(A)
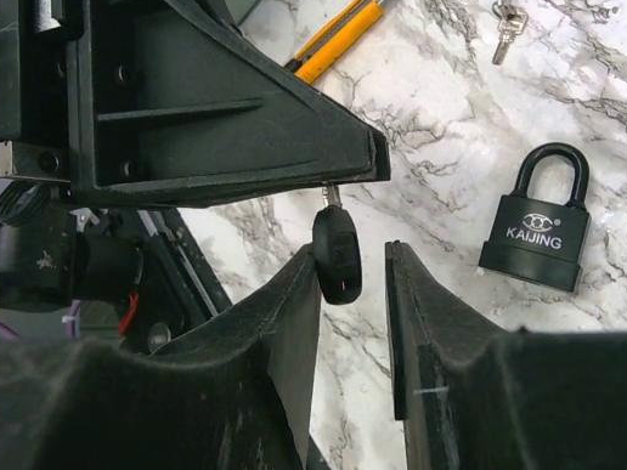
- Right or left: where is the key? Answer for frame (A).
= right
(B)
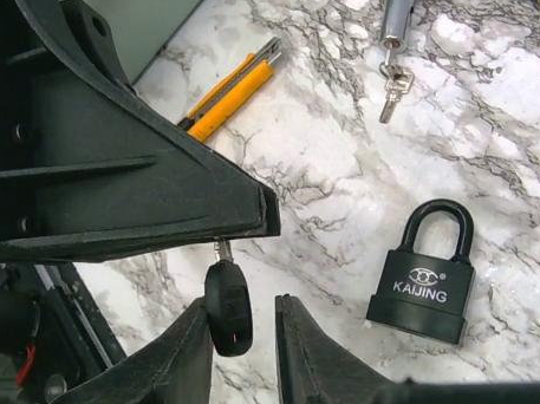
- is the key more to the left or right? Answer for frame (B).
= right
